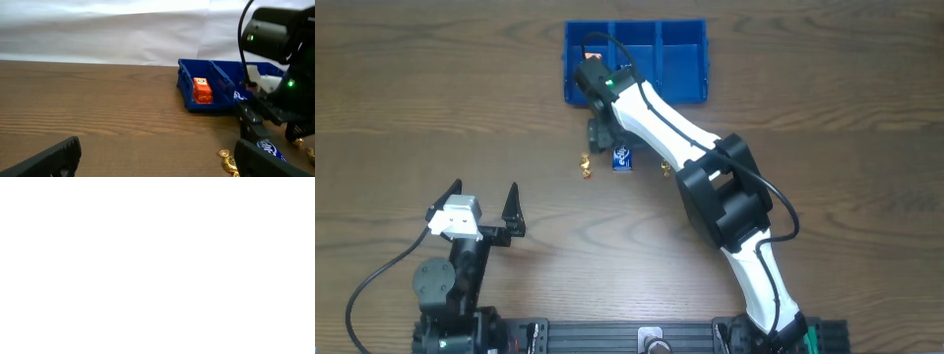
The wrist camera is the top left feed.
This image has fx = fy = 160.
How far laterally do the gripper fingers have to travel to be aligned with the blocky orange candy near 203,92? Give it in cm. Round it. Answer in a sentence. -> For the fingers to line up with the blocky orange candy near 203,92, the hand should shift 11 cm right.
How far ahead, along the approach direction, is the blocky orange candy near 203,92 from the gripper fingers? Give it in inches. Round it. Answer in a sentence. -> The remaining forward travel before the fingers are even with the blocky orange candy near 203,92 is 12 in.
